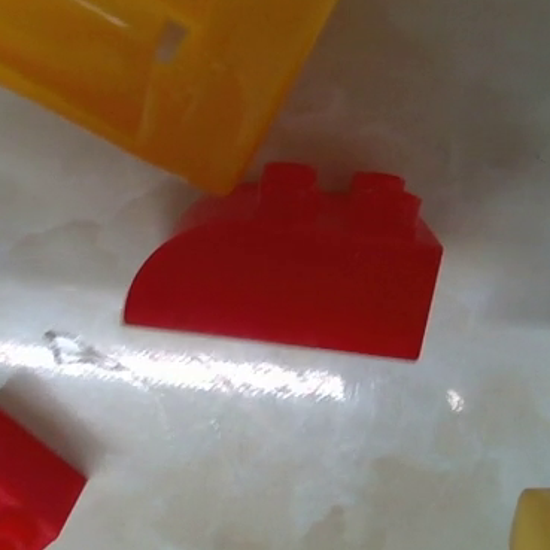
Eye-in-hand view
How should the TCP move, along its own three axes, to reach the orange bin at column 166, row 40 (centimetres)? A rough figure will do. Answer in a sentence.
Measured from the fingertips in the gripper frame, the orange bin lies 1 cm left, 7 cm up and 1 cm forward.

